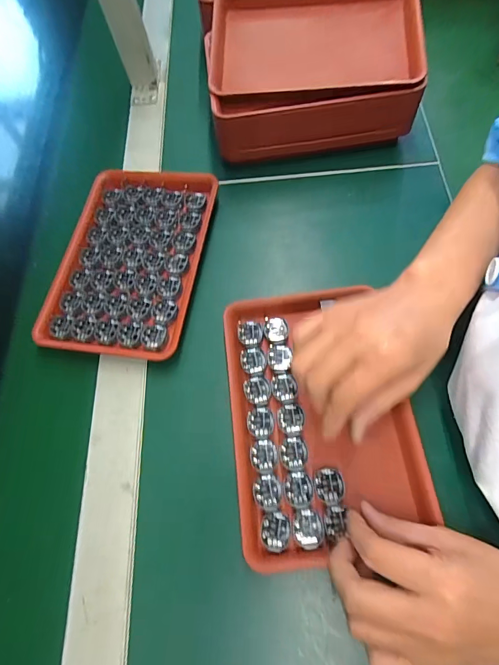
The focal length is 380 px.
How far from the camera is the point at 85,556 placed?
32.6 cm

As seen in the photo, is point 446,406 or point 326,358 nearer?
point 326,358

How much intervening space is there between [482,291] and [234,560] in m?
0.401

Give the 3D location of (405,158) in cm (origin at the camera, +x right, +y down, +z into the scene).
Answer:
(20.4, -22.8, 49.9)

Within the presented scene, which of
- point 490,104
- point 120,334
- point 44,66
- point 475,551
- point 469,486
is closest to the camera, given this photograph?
point 475,551

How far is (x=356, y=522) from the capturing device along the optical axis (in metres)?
0.271

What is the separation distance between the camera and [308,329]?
297 millimetres

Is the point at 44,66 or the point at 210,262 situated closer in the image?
the point at 210,262

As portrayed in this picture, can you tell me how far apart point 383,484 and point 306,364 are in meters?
0.134

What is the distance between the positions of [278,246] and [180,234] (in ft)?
0.370

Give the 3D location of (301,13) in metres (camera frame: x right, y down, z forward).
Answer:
(0.064, -0.397, 0.473)

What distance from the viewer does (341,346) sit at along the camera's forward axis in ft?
0.878

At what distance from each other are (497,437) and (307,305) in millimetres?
195

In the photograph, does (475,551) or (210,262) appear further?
(210,262)

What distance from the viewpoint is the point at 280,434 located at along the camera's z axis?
0.342 m

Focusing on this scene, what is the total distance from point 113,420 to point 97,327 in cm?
10.0

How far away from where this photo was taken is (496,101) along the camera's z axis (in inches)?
61.87

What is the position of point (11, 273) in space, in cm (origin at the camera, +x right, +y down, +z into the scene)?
(-62.3, -15.4, 99.7)

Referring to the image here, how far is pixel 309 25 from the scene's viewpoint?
1.567 ft

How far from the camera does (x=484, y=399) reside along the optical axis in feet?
0.902

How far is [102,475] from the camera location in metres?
0.347

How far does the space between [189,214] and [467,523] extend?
1.326 ft

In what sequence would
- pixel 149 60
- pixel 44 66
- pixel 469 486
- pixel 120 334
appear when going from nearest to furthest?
pixel 469 486, pixel 120 334, pixel 149 60, pixel 44 66
